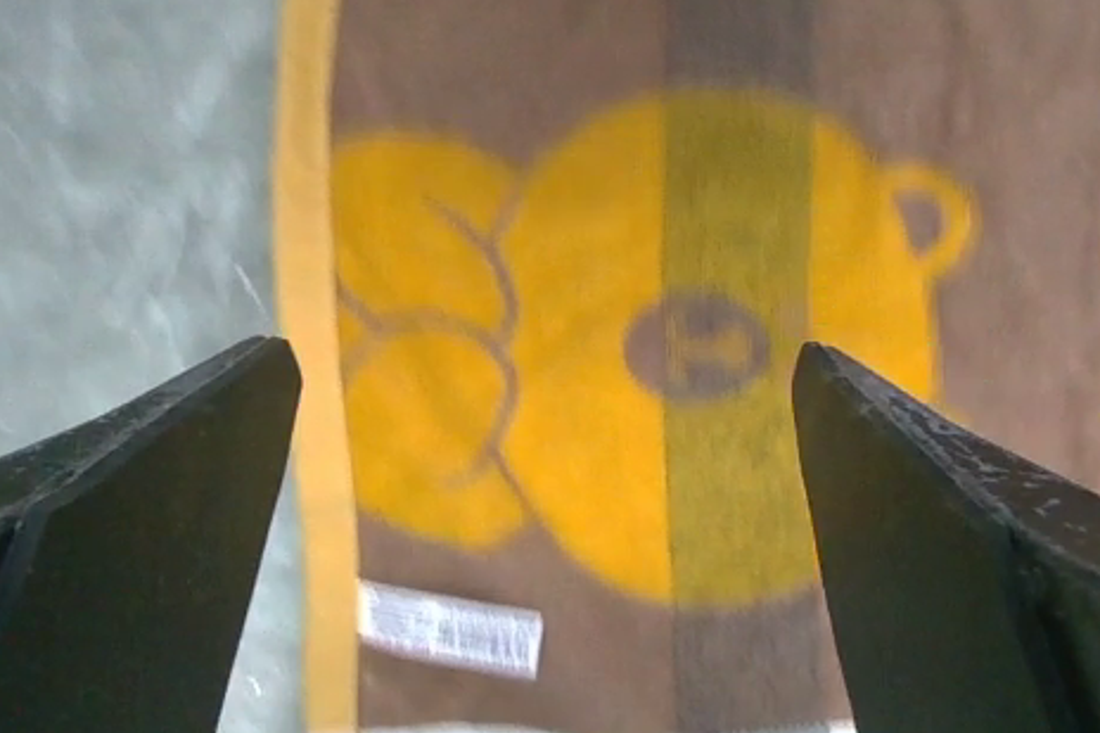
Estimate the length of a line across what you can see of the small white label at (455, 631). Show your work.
True size ≈ 5.5 cm
Opposite edges: (358, 614), (540, 647)
Apparent size = √((540 − 358)² + (647 − 614)²) = 185 px
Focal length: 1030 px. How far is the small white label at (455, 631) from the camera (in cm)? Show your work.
Distance = focal length × true size ÷ apparent size = 1030 × 5.5 ÷ 185 = 30.6 cm
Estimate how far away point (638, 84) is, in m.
0.315
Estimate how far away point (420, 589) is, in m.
0.303
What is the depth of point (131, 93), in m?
0.292
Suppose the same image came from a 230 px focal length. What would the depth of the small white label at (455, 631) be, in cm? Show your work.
Distance = focal length × true size ÷ apparent size = 230 × 5.5 ÷ 185 = 6.8 cm
